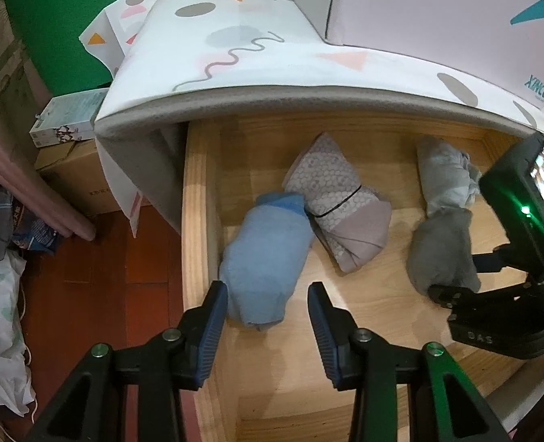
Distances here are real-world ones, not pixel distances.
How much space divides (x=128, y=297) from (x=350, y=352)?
554 mm

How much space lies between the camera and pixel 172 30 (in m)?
0.114

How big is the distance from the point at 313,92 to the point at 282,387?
19.7cm

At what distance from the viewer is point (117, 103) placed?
89mm

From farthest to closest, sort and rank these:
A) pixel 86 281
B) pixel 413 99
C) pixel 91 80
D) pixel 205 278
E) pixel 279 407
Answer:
pixel 86 281 > pixel 91 80 > pixel 279 407 > pixel 205 278 > pixel 413 99

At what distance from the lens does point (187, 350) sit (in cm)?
6.7

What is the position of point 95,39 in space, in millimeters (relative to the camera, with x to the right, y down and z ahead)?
(-261, -270, 221)

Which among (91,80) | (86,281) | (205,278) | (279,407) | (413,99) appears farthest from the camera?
(86,281)

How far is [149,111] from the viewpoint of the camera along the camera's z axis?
3.56 inches

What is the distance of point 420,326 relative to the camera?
7.19 inches

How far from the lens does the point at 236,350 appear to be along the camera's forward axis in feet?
0.570

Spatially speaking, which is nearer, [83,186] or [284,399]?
[284,399]

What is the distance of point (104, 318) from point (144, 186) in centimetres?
50.7

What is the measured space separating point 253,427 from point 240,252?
137mm

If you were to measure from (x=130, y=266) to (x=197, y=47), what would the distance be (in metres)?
0.531

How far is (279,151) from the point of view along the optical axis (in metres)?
0.240

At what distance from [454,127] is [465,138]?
0.160 ft

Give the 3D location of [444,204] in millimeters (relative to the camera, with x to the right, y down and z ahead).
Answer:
(164, -16, 195)

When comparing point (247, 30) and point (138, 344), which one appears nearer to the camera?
point (247, 30)

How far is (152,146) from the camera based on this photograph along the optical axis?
0.124 m

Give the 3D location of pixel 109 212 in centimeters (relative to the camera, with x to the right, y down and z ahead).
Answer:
(-42.2, -2.1, 54.6)

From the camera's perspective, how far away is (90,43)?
22.3 centimetres

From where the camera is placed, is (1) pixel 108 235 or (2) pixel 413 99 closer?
(2) pixel 413 99
